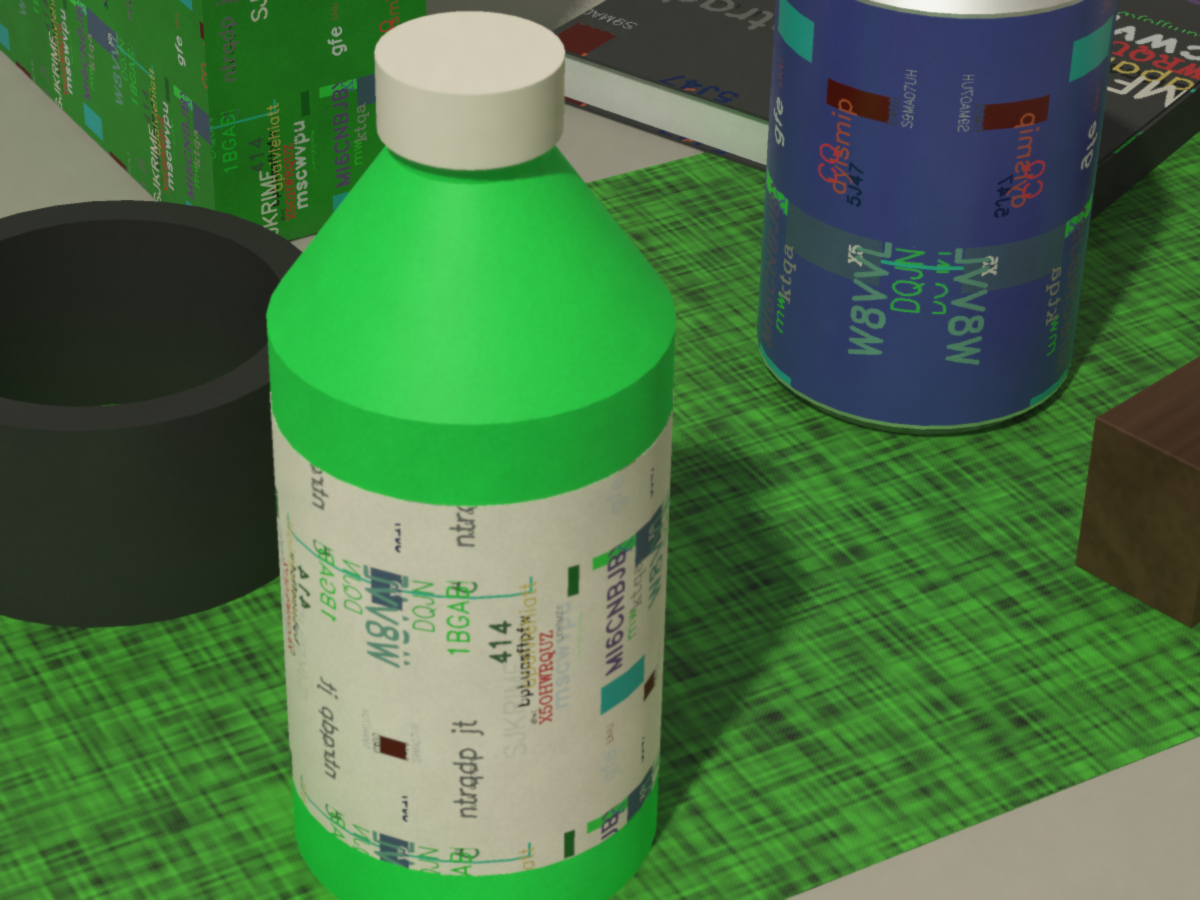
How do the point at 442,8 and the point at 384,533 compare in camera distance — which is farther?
the point at 442,8

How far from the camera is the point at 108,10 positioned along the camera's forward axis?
28.37 inches

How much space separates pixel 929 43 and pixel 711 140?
0.571ft

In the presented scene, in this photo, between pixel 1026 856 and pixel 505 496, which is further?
pixel 1026 856

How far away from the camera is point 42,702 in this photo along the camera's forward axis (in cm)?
56.1

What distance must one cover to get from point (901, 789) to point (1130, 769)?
0.046 m

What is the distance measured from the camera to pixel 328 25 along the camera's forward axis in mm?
690

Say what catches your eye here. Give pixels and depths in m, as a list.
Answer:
- bottle [472, 495]: 0.454 m

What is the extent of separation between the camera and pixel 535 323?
0.449 meters

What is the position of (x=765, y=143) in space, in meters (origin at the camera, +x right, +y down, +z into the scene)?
(0.044, -0.081, 0.748)

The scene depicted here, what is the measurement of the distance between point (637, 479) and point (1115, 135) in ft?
1.009

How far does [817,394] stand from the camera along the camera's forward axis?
0.647 m

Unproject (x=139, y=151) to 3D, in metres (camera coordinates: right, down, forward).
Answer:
(-0.118, -0.077, 0.731)

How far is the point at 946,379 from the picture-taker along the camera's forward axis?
634mm

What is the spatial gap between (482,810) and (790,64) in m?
0.202

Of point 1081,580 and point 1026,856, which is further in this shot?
point 1081,580

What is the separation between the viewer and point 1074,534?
61.5 centimetres

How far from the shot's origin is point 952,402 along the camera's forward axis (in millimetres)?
637
